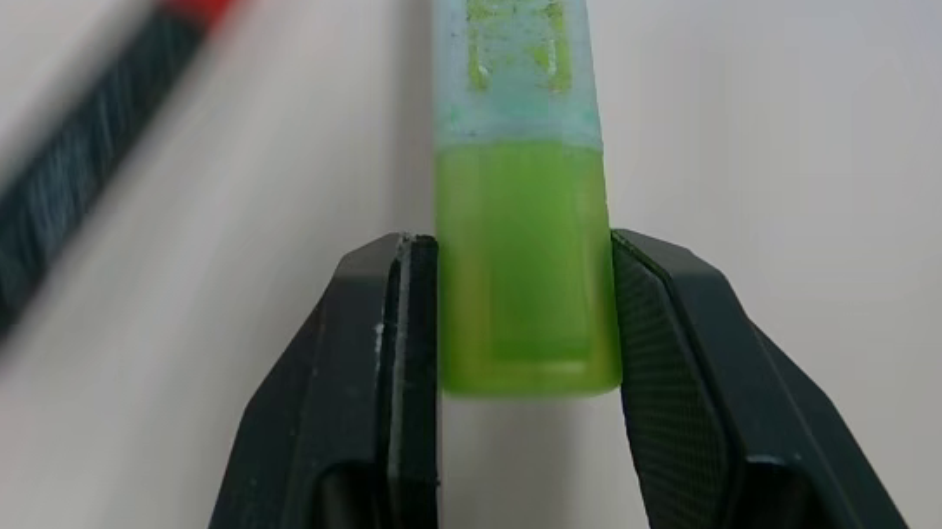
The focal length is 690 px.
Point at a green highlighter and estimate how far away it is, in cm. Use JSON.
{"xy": [523, 219], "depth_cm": 9.1}
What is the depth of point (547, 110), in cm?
9.8
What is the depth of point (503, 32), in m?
0.102
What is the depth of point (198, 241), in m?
0.144
